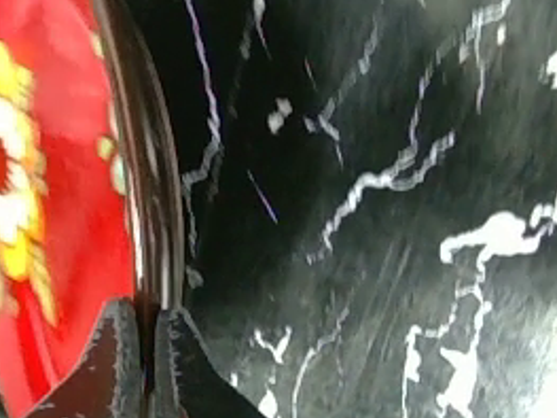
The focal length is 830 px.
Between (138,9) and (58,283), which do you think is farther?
(138,9)

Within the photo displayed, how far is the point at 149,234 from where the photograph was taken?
13.8 centimetres

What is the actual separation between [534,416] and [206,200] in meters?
0.100

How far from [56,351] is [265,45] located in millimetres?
96

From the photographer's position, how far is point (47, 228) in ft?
0.658

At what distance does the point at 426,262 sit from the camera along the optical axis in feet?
0.699

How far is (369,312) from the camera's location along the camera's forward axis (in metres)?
0.222

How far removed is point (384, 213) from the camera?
21.5 cm

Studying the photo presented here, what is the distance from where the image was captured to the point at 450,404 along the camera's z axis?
218mm

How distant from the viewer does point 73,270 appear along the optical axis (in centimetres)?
19.7

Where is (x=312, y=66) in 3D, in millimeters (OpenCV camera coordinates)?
(8, -36, 214)

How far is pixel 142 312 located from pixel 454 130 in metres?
0.101

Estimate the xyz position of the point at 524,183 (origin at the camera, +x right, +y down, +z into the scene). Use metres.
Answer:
(0.056, -0.006, 0.200)

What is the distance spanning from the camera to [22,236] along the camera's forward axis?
208 millimetres

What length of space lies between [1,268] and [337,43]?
106 millimetres

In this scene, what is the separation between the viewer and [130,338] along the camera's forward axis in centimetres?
12.6

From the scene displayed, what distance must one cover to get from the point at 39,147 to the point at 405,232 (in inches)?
3.67

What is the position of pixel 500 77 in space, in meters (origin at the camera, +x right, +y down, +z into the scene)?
(0.050, -0.030, 0.197)
